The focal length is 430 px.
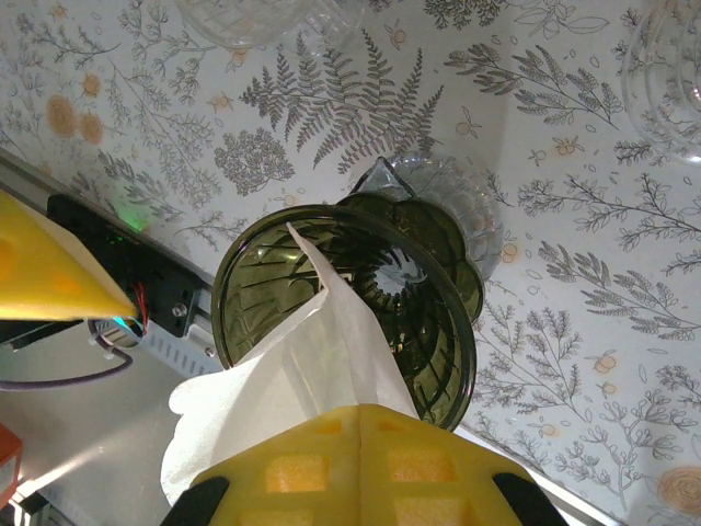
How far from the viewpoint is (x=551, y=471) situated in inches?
12.81

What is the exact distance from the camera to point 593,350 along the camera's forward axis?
29.0cm

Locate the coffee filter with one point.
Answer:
(318, 367)

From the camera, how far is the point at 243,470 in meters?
0.065

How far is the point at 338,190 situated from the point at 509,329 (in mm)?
162

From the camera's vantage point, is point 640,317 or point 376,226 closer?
point 376,226

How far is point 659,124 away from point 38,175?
1.819ft

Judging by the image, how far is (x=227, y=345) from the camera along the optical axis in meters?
0.179

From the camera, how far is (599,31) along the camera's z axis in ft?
0.788

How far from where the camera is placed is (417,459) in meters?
0.070

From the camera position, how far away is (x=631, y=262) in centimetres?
26.6

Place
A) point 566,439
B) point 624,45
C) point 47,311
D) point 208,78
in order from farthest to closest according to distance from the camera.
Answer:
point 208,78, point 566,439, point 624,45, point 47,311

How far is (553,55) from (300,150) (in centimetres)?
18.2

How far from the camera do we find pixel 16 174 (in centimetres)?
46.5

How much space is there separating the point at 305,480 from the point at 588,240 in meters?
0.266

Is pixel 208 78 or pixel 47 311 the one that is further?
pixel 208 78

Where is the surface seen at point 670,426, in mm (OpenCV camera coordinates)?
(213, 110, 284)

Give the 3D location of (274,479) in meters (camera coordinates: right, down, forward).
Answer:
(-0.012, 0.033, 0.064)
